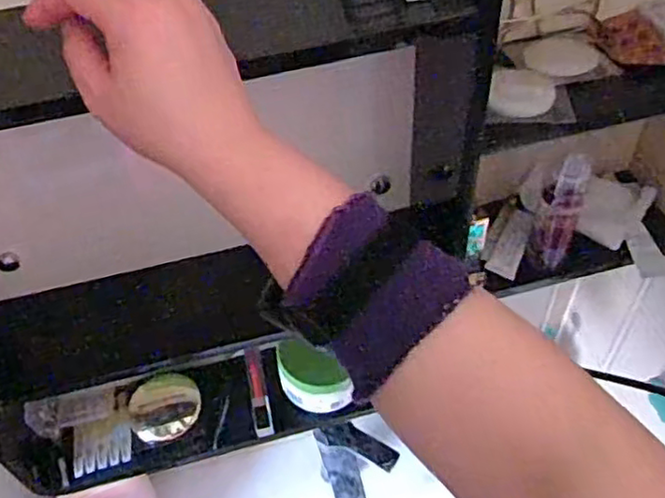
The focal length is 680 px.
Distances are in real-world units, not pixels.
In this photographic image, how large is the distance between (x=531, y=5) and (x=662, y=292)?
346mm

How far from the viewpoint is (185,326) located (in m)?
0.745

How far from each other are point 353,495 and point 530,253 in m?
0.396

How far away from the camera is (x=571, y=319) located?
0.905 metres

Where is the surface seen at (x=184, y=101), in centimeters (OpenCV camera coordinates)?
(-7.1, -7.1, 32.8)

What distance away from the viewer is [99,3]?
32.7 cm

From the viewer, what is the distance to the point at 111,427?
72.4 centimetres

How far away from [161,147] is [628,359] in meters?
0.631

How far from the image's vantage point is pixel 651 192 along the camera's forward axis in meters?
0.651

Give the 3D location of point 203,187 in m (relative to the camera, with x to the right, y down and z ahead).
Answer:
(-0.065, -0.031, 0.339)

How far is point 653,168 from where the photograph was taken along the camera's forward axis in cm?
66.8

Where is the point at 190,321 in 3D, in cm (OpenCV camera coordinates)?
(-15.6, 8.0, 74.6)

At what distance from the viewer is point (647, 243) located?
0.621m

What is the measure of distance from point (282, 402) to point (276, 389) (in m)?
0.014

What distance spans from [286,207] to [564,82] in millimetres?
282

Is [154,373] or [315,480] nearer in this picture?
[154,373]

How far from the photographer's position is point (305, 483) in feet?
3.390

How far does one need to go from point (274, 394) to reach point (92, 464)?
0.201 metres

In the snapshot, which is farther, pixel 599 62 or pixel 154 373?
pixel 154 373

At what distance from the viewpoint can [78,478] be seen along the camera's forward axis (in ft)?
2.303

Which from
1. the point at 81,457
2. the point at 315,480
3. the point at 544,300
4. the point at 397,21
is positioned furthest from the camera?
the point at 315,480

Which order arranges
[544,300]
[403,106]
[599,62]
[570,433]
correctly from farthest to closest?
[544,300], [403,106], [599,62], [570,433]

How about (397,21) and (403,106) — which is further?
(403,106)
